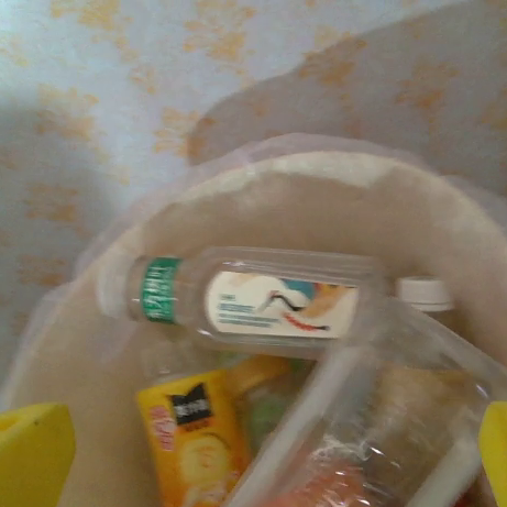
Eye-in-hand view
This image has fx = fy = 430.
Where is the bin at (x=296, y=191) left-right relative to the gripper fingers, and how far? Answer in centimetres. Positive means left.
-1.3

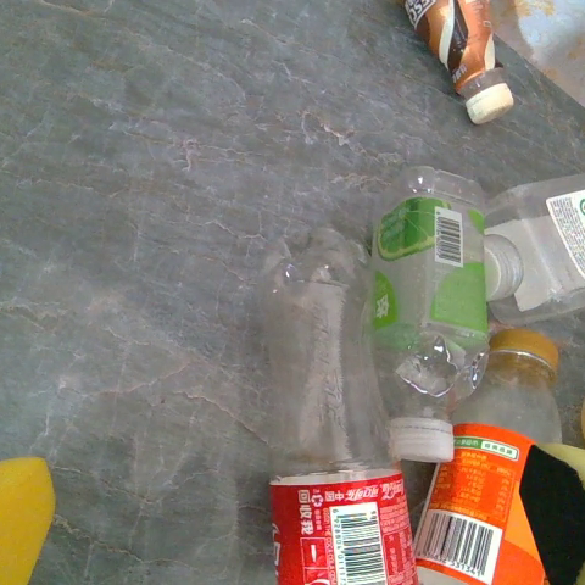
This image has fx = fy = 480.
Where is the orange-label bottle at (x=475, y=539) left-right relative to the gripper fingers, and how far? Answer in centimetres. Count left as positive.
-8.6

